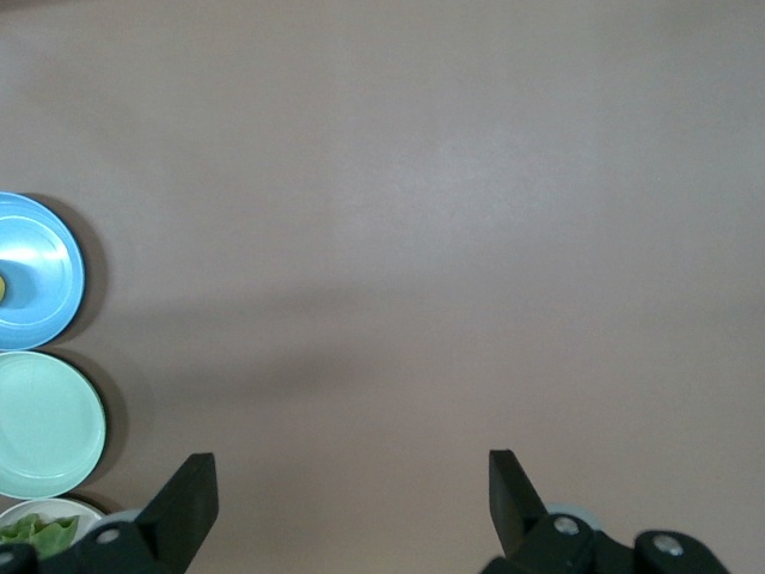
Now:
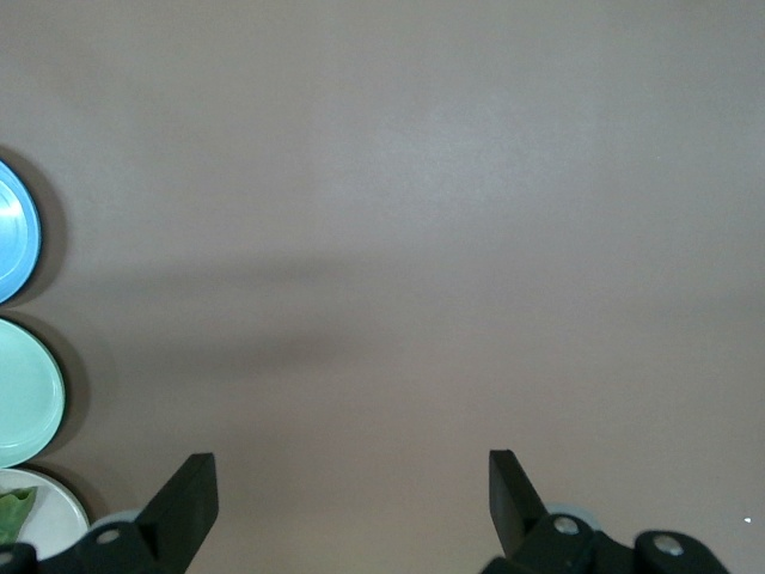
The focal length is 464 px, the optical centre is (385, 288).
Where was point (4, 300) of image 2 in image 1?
[52, 338]
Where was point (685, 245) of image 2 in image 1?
[692, 261]
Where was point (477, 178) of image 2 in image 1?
[487, 206]
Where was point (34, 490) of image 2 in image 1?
[76, 519]
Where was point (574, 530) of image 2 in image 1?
on the gripper
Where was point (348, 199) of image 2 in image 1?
[366, 231]
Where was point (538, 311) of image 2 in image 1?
[552, 330]
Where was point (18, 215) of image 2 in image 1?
[64, 259]
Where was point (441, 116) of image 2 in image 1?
[450, 151]
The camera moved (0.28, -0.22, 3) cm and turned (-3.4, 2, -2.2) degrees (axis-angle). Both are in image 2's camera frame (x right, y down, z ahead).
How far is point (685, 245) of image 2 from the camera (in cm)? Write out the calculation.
In image 1: (692, 261)
Lens distortion: small
With the camera's turn undone = (692, 261) rotated by (3.4, -2, 2.2) degrees = (672, 245)
Parallax in x = 672 - 685 = -13 px
Pixels from centre = 672 - 385 = 287 px
Depth = (focal length * move right - pixels from centre * move ahead) / parallax = (464 * 0.28 - 287 * 3) / (-13) = (129.92 - 861) / (-13) = -731.08 / (-13) = 56.2 cm
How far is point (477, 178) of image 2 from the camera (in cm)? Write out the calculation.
In image 1: (487, 206)
Lens distortion: small
With the camera's turn undone = (487, 206) rotated by (3.4, -2, 2.2) degrees = (475, 182)
Parallax in y = 182 - 178 = 4 px, too small to triangulate
Depth ≈ 54.2 cm
